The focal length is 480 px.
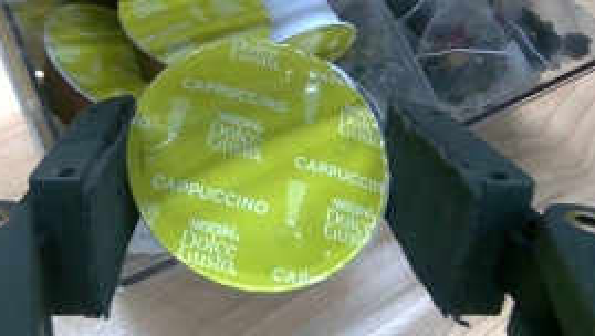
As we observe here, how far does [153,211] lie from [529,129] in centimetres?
27.7

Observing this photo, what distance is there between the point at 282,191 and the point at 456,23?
0.161 m

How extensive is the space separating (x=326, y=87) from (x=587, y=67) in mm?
168

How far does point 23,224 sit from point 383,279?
184 mm

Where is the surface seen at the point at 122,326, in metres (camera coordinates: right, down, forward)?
(-0.072, 0.065, 0.194)

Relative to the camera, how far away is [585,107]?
323 millimetres

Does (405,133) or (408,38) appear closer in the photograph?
(405,133)

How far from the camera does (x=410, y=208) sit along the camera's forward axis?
0.095 metres

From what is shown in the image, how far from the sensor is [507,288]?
0.255 feet

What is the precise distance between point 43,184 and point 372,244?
7.41 inches

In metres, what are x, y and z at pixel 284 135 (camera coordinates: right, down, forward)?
(-0.003, -0.006, 0.089)

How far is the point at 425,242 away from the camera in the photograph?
89 millimetres

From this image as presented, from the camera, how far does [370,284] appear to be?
0.224m

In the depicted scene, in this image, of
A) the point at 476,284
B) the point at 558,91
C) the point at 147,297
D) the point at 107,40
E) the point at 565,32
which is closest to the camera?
the point at 476,284

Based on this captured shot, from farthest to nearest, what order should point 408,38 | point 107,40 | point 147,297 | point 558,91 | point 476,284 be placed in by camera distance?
point 558,91 > point 408,38 > point 147,297 > point 107,40 > point 476,284

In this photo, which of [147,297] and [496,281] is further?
[147,297]

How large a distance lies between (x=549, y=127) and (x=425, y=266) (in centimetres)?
25.5

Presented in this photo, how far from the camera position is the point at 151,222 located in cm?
7.8

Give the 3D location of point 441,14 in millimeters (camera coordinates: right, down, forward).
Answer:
(63, -69, 221)

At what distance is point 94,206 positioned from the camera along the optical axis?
6.9 cm

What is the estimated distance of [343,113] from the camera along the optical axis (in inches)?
3.72

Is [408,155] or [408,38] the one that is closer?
[408,155]

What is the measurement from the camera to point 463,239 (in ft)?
0.255
